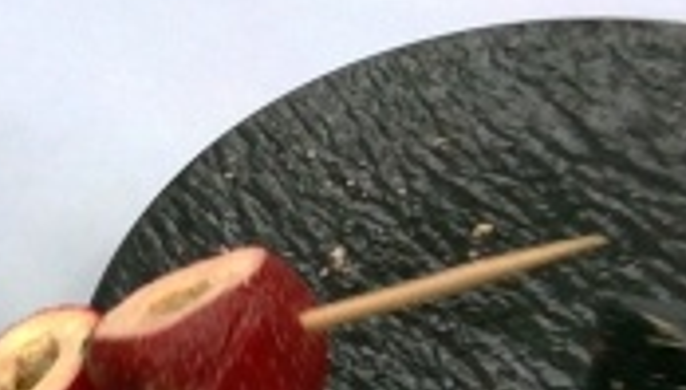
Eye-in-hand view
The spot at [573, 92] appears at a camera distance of 9.9 inches.
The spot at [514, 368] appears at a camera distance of 7.9 inches.
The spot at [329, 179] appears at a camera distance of 9.9 inches.
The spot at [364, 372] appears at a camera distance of 8.1 inches.
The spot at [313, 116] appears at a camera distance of 10.4 inches.
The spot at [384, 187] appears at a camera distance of 9.8 inches.
